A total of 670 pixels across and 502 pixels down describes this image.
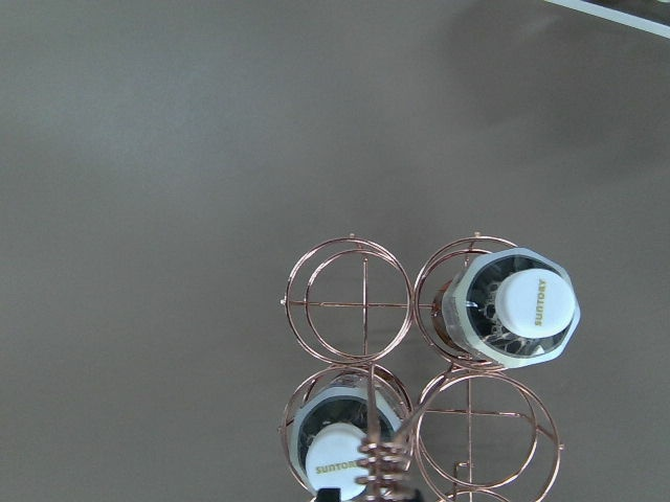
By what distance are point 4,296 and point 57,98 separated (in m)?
0.247

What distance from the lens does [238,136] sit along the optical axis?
1.735 feet

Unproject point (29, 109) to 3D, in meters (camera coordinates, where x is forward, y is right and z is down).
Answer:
(0.593, -0.374, -0.177)

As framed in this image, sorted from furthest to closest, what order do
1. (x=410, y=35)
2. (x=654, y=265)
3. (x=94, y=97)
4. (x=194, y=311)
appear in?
(x=94, y=97) > (x=194, y=311) > (x=410, y=35) > (x=654, y=265)

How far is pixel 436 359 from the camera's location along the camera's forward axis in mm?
468

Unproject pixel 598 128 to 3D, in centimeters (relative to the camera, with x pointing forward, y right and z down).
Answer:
(44.6, 24.1, -11.6)

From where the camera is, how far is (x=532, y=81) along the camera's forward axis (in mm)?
462

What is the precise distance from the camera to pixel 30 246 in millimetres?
582

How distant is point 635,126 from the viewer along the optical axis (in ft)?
1.442

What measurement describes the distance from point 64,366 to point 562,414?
1.749ft

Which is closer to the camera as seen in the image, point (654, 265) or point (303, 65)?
point (654, 265)

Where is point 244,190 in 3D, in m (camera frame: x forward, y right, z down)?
(0.523, -0.098, -0.068)

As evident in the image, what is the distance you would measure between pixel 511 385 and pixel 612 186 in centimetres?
20.4

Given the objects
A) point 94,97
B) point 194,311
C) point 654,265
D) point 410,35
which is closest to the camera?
point 654,265

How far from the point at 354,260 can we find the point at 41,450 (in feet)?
1.405

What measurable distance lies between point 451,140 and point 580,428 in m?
0.291

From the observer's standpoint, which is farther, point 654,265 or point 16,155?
point 16,155

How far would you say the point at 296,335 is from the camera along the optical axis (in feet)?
1.624

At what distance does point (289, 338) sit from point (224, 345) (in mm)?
73

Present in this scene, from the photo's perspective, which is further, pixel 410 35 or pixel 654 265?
pixel 410 35

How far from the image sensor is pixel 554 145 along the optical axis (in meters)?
0.454

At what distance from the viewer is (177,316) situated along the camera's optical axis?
53.2cm

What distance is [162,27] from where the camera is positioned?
558 mm
